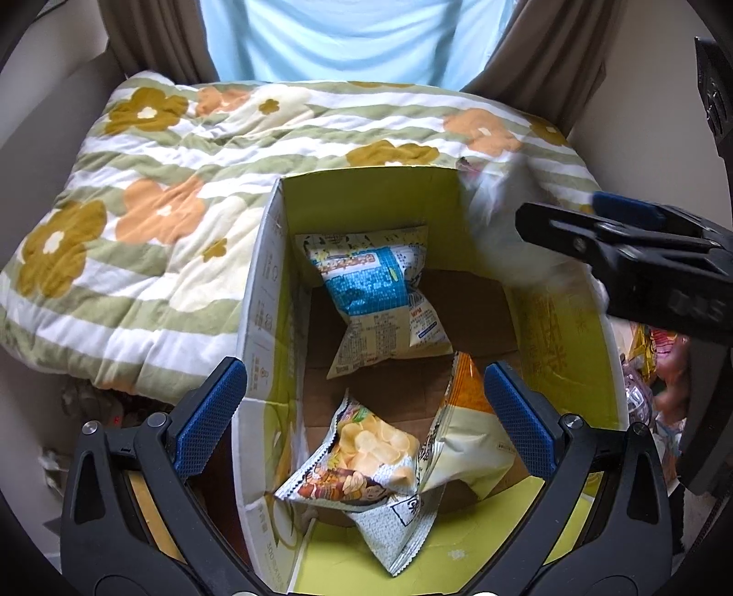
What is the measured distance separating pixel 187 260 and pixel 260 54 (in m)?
1.002

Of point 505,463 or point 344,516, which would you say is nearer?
point 505,463

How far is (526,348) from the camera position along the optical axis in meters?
0.264

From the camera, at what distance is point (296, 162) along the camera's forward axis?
0.657m

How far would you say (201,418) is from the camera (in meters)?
0.071

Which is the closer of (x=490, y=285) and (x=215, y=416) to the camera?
(x=215, y=416)

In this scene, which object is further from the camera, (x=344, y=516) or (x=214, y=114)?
(x=214, y=114)

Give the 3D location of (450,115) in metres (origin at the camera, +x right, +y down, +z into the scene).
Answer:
(0.293, -0.587, 0.832)

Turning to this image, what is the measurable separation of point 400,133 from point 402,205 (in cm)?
65.1

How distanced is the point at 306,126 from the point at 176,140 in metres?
0.415

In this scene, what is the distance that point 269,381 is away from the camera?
6.55 inches

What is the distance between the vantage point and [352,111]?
786mm

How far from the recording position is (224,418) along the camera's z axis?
0.285 ft

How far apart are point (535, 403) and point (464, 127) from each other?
972 mm

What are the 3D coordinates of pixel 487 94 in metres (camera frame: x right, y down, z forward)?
(0.556, -0.871, 1.002)

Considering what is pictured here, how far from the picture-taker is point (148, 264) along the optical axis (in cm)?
48.0

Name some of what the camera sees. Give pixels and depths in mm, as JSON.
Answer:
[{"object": "blue-and-white snack bag", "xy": [367, 280], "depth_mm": 206}, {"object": "open cardboard box", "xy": [261, 294], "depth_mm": 170}, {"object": "quilt", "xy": [138, 193], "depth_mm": 515}, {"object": "orange-and-cream bag", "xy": [467, 431], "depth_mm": 168}, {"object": "potato-chip bag", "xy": [362, 454], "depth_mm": 167}]

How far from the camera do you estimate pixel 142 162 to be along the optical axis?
53.7 centimetres
